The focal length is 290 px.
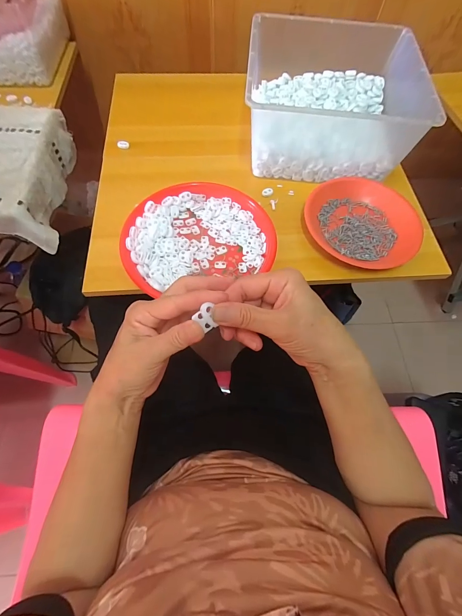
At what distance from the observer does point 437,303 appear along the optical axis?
3.310 feet

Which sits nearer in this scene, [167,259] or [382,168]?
[167,259]

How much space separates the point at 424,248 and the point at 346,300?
0.290 meters

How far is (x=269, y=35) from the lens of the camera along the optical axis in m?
0.550

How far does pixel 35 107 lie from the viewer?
2.001 ft

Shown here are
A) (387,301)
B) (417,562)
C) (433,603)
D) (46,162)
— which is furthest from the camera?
(387,301)

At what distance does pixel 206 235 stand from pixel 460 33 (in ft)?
3.059

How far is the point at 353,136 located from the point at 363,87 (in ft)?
0.449

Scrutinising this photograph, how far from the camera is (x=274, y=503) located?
0.909 ft

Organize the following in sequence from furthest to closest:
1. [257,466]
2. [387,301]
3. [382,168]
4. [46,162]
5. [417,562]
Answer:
[387,301]
[46,162]
[382,168]
[257,466]
[417,562]

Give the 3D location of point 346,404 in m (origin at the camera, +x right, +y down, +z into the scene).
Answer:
(0.107, 0.089, 0.270)

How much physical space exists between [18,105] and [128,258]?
48.3 cm

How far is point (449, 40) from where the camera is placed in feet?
2.566

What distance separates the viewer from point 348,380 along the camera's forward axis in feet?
0.831

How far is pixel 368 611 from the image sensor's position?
0.645 feet

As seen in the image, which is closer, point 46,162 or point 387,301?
point 46,162

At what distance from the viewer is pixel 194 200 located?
51.1 cm

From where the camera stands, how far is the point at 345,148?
0.533 metres

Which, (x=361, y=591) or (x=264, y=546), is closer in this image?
(x=361, y=591)

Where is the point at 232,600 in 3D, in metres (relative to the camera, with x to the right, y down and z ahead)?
(0.001, 0.200, 0.199)

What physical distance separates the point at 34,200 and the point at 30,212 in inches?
1.33

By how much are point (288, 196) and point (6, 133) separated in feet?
1.852

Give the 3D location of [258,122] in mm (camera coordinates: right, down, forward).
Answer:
(53, -361, 565)
